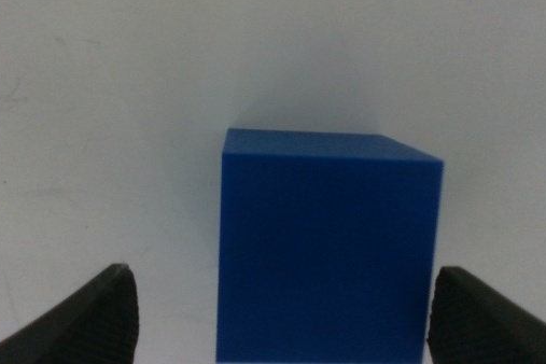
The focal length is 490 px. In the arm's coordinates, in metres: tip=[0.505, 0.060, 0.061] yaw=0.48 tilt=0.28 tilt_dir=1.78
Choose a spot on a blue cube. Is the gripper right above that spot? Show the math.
Blue cube: pixel (330, 245)
Where the gripper would land: (282, 304)
Error right in the picture ≈ 0.011 m
Error up in the picture ≈ 0.015 m
Picture right, in the arm's axes = (cos(yaw), sin(yaw)) = (cos(0.48), sin(0.48)) = (0.887, 0.462)
Picture up, in the arm's axes = (-sin(yaw), cos(yaw)) = (-0.462, 0.887)
Move = error right × picture right + error up × picture up = 0.011 × (0.887, 0.462) + 0.015 × (-0.462, 0.887) = (0.003, 0.018) m
Target = tip + move = (0.505, 0.060) + (0.003, 0.018) = (0.508, 0.078) m
Distance to move = √(0.003² + 0.018²) = 0.018 m
Lined up (within 0.02 m)? 0.018 < 0.02, so yes
